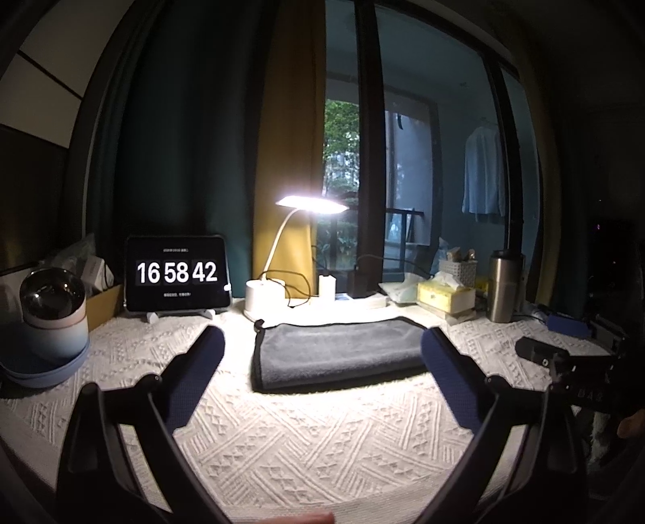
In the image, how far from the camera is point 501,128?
2.978 feet

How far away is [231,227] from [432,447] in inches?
22.82

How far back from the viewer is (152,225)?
0.503 metres

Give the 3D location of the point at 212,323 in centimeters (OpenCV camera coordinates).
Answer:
(-21.7, 12.5, 45.6)

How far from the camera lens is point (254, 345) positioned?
38.8cm

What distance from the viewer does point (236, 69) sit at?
471 mm

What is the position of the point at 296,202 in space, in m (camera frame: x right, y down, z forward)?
(-0.039, -0.096, 0.403)

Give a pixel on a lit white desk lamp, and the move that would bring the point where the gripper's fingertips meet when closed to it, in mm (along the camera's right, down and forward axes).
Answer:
(311, 205), offset (-16, -134, 306)

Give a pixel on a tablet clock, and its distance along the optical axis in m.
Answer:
(176,274), 0.480 m

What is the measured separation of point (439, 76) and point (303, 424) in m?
3.018

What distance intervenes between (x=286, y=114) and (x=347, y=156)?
42.7cm

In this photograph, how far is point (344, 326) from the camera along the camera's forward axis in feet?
1.531

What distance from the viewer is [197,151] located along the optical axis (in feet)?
1.646

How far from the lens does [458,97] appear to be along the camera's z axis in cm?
185.1

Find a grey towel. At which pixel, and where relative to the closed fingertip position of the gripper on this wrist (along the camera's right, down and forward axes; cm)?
(337, 352), offset (2.6, 10.7, 23.3)

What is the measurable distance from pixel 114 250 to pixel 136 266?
128mm

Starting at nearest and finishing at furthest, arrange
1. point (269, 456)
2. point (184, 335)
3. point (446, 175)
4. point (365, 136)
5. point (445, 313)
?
point (269, 456) < point (184, 335) < point (445, 313) < point (365, 136) < point (446, 175)

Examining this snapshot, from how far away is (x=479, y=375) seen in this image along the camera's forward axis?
0.226ft

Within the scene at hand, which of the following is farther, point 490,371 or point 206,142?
point 206,142

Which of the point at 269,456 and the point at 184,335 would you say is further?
the point at 184,335

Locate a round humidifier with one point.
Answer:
(48, 322)

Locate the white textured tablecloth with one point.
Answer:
(306, 439)
